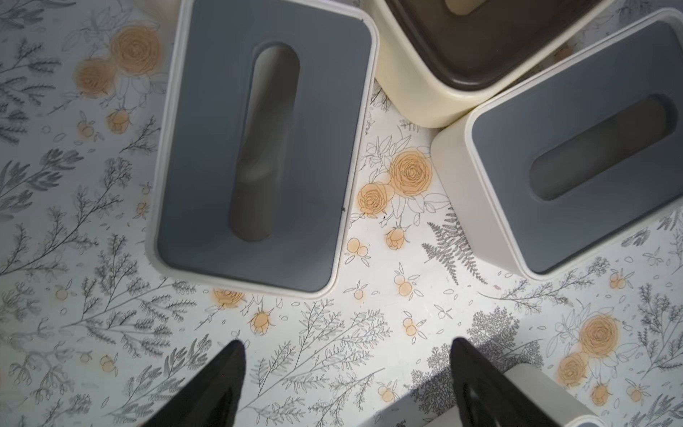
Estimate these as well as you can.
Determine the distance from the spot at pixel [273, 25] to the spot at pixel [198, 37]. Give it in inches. 1.9 in
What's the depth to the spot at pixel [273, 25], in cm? 15.2 cm
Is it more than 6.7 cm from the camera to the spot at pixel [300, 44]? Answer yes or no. yes
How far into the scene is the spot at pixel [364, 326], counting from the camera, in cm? 22.3 cm
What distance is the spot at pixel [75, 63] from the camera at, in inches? 7.9 in
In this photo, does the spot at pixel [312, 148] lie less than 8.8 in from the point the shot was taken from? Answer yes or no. yes
